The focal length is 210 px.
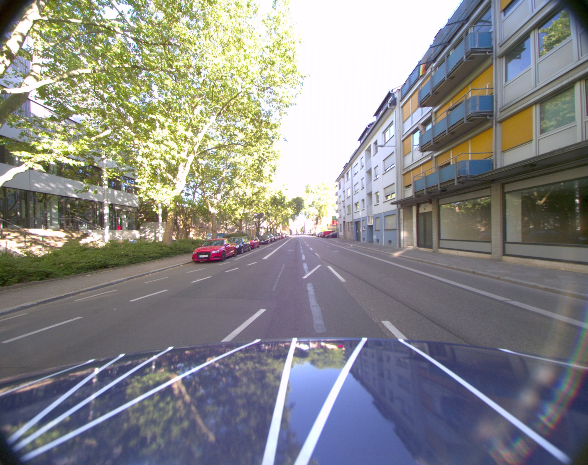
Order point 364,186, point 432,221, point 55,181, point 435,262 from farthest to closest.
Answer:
point 364,186
point 55,181
point 432,221
point 435,262

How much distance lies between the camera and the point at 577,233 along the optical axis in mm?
12690

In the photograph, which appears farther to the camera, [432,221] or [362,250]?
[362,250]

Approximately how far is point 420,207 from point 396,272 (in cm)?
868

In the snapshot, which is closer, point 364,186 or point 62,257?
point 62,257

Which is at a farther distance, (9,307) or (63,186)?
(63,186)

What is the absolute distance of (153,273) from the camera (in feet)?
31.5

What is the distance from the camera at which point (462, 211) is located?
1273cm

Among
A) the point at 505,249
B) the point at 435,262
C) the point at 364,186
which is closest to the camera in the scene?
the point at 505,249

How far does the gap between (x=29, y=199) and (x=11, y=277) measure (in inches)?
675

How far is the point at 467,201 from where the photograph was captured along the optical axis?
420 inches

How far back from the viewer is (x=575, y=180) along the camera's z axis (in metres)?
6.48

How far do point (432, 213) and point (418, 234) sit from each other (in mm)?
2014

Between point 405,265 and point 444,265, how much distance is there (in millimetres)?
1555

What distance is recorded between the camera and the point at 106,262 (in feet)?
31.8

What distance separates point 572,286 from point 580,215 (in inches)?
644

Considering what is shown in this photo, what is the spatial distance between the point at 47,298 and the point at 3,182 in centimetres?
410

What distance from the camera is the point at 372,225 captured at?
2469 centimetres

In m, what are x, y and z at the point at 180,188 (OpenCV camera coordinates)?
(-8.31, -3.36, 14.98)

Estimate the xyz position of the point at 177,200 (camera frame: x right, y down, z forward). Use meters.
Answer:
(-7.63, -2.23, 13.38)

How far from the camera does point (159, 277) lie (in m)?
9.11

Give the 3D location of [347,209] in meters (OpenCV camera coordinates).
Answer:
(9.23, -4.46, 36.25)

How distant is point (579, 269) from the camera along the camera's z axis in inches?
253
